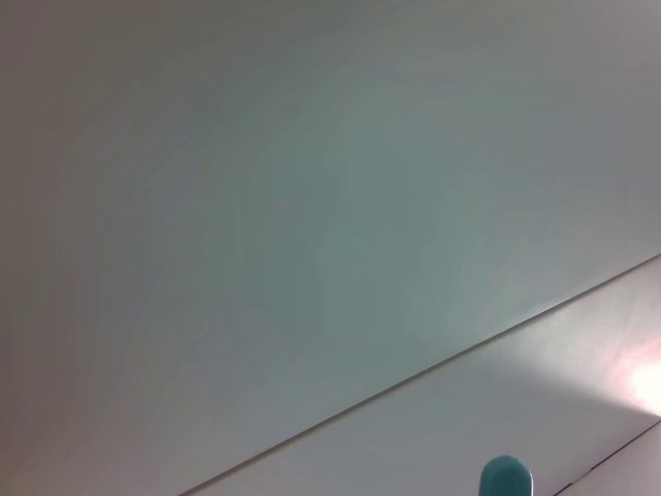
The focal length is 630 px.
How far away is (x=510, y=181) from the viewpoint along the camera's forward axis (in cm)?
58.9

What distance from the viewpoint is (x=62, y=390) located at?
431 millimetres

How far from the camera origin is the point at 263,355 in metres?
0.511

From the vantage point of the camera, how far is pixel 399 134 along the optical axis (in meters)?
0.495

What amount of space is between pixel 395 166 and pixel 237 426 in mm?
254

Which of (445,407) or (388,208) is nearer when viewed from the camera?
(388,208)

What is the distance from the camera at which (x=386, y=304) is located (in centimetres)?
56.3

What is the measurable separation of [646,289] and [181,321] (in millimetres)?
639

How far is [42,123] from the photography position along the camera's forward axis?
1.186 ft

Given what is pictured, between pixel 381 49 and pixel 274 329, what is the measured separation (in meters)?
0.229

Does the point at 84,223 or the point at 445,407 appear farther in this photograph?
the point at 445,407

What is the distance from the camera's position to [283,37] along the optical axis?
415 mm

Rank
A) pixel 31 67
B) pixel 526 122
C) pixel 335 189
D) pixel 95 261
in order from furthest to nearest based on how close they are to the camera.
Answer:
1. pixel 526 122
2. pixel 335 189
3. pixel 95 261
4. pixel 31 67

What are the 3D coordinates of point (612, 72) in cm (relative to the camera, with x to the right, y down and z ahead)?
(27.7, -17.1, 61.0)

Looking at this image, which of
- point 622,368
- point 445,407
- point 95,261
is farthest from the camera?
point 622,368

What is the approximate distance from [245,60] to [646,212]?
1.812 ft

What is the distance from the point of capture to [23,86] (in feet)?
1.148

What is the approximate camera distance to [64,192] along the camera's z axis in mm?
381

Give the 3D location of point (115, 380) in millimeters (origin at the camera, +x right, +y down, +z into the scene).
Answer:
(-148, 93, 450)

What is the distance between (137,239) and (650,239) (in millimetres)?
636

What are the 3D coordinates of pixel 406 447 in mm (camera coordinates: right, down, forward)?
(89, 212, 680)

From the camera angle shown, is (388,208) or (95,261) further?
(388,208)

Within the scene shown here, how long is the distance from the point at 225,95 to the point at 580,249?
1.524ft
